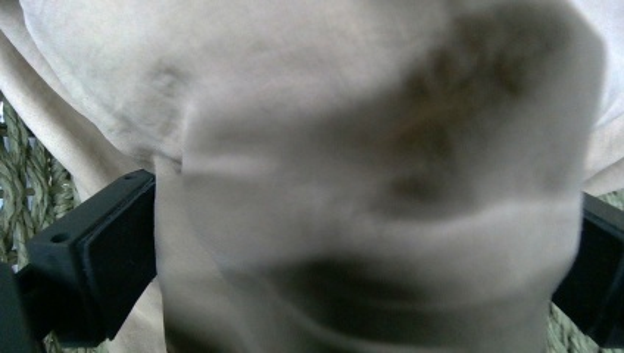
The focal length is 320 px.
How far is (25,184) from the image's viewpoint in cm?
11.5

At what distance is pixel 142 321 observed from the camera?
10.1 centimetres

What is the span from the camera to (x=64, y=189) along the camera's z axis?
12.6cm

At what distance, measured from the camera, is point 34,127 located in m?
0.096

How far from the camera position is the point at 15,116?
94 millimetres

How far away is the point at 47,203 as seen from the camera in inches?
4.75
